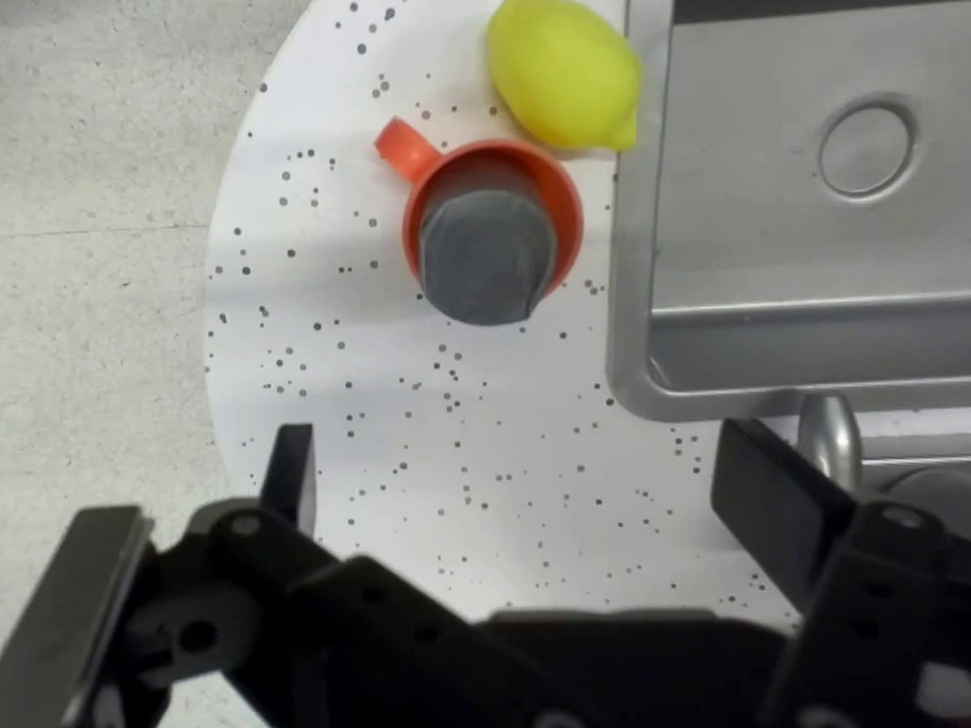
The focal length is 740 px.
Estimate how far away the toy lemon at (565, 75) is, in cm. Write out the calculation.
Actual size ≈ 4.7 cm
Opposite edges: (490, 75), (641, 75)
Apparent size = 641 - 490 = 151 px
Distance = focal length * actual size / apparent size = 740 * 4.7 / 151 = 23.0 cm
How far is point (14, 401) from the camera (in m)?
0.929
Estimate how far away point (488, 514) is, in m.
0.329
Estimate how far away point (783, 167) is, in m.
0.328
